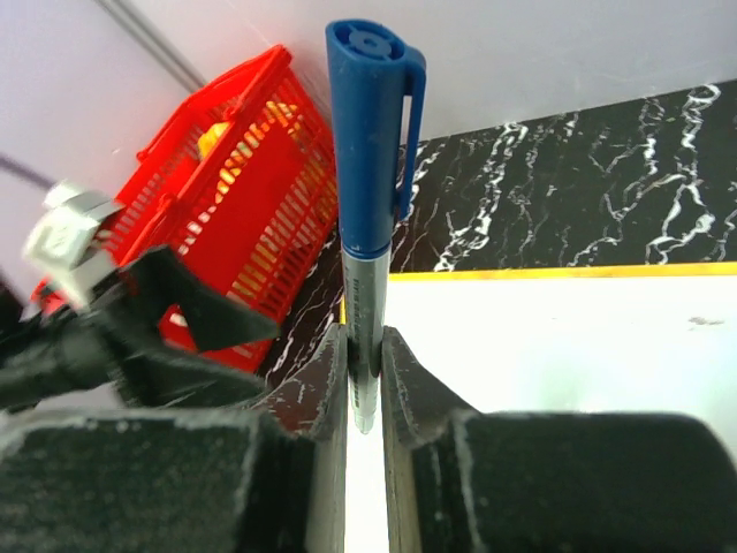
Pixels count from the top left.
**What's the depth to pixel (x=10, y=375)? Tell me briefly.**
The distance between the lens and pixel (x=10, y=375) is 30.7 cm.

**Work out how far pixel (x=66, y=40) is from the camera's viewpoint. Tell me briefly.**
Seen from the camera, pixel (x=66, y=40) lies at a depth of 70.0 cm.

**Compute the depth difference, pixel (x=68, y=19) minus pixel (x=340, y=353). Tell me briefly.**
Depth-wise, pixel (x=68, y=19) exceeds pixel (x=340, y=353) by 58.3 cm.

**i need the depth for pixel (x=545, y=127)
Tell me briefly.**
From the lens, pixel (x=545, y=127) is about 58.1 cm away.

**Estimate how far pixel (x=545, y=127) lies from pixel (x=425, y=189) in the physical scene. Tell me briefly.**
The Euclidean distance from pixel (x=425, y=189) to pixel (x=545, y=127) measures 17.8 cm.

